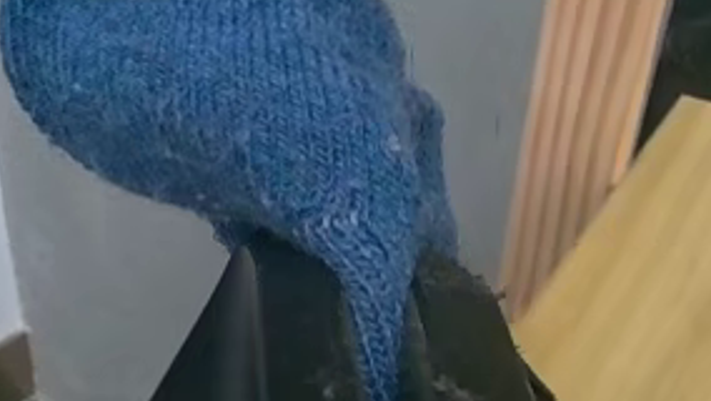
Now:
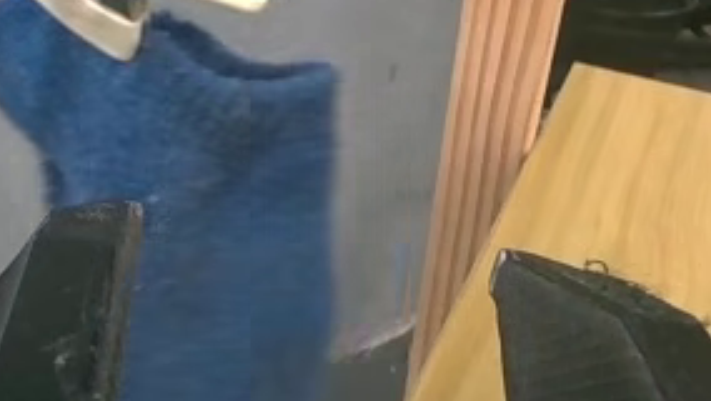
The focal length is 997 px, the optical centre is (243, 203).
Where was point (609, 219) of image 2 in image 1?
[707, 263]
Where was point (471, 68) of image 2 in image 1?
[557, 87]
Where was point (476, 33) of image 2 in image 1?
[564, 47]
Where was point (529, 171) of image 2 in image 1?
[616, 203]
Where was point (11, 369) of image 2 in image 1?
on the gripper
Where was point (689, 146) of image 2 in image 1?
out of view
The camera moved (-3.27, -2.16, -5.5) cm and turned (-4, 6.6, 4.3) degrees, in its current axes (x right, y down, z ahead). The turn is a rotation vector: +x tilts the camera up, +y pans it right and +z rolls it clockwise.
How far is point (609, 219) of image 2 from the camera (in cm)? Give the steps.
Same point in image 1: (707, 263)
Lens distortion: small
Without the rotation = (707, 263) rotated by (4, -6.6, -4.3) degrees = (574, 163)
Disparity in y = 163 - 219 = -56 px
Pixels from centre = 163 - 203 = -40 px
Depth = (focal length × move down - pixels from centre × move ahead) / disparity = (997 × (-2.16) - (-40) × (-5.5)) / (-56) = (-2153.52 - 220) / (-56) = -2373.52 / (-56) = 42.4 cm
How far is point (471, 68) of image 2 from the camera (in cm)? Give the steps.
Same point in image 1: (557, 87)
Lens distortion: small
Without the rotation = (557, 87) rotated by (4, -6.6, -4.3) degrees = (426, 1)
Disparity in y = 1 - 68 = -67 px
Pixels from centre = 1 - 203 = -202 px
Depth = (focal length × move down - pixels from centre × move ahead) / disparity = (997 × (-2.16) - (-202) × (-5.5)) / (-67) = (-2153.52 - 1111) / (-67) = -3264.52 / (-67) = 48.7 cm
